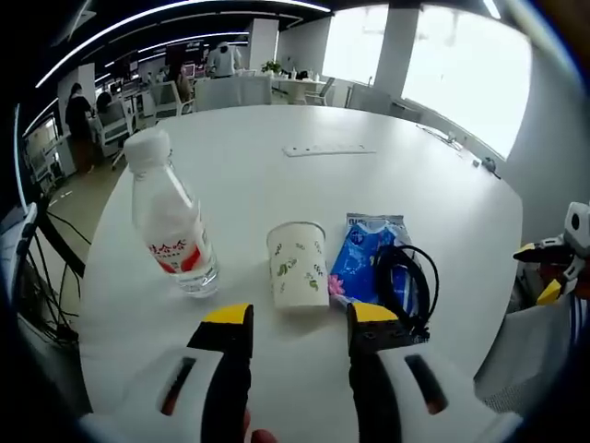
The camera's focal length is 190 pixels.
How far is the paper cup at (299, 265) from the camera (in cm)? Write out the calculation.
Actual span ≈ 5.3 cm
Opposite edges: (269, 268), (325, 264)
Span in the image = sqrt((325 - 269)^2 + (268 - 264)^2) = 56 px
Depth = focal length * actual span / span in the image = 190 * 5.3 / 56 = 18.0 cm
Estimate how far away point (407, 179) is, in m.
0.455
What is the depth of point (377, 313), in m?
0.082
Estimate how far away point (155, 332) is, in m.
0.142
